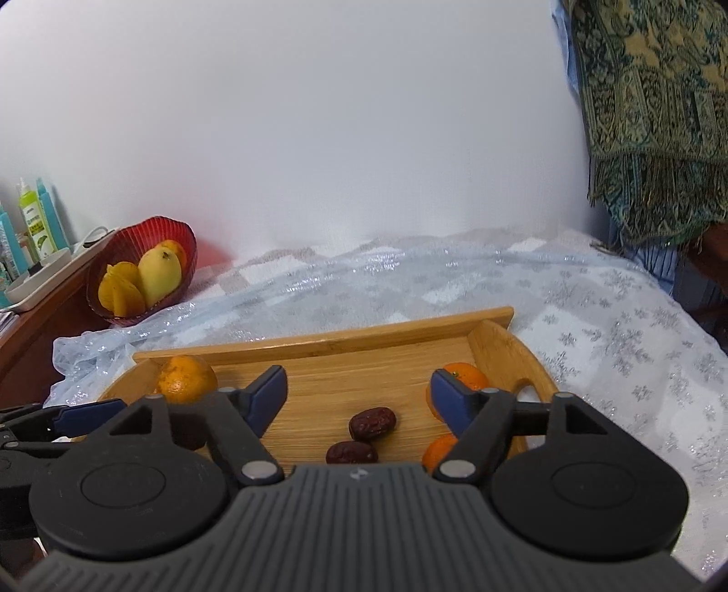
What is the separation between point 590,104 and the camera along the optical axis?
0.413 meters

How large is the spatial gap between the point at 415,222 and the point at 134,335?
486 millimetres

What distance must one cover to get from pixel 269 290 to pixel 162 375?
228 mm

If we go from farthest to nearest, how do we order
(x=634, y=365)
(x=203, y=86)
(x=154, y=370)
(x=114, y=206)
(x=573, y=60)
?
(x=114, y=206)
(x=203, y=86)
(x=573, y=60)
(x=154, y=370)
(x=634, y=365)

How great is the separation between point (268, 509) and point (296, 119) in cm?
56.8

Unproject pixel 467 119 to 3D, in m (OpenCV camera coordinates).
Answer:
(0.177, -0.283, 0.492)

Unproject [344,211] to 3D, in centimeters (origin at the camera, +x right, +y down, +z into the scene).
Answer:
(-3.0, -14.1, 58.6)

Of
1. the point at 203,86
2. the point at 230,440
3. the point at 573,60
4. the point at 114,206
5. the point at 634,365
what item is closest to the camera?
the point at 230,440

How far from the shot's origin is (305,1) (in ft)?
1.292

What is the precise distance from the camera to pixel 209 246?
0.628 metres

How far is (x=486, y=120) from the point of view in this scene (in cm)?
49.0

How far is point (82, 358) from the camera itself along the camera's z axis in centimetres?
35.1

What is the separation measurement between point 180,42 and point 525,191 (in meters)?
0.687

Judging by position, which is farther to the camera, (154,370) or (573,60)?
(573,60)

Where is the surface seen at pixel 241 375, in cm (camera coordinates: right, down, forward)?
(-10.9, 7.7, 28.8)

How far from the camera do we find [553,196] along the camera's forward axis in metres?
0.544

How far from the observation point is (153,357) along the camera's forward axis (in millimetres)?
307

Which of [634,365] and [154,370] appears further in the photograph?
[154,370]

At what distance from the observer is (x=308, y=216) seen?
1.948ft

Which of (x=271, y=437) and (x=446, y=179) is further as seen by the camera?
(x=446, y=179)

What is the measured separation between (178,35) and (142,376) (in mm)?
570

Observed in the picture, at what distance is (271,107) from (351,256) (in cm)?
28.9

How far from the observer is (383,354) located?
282 millimetres
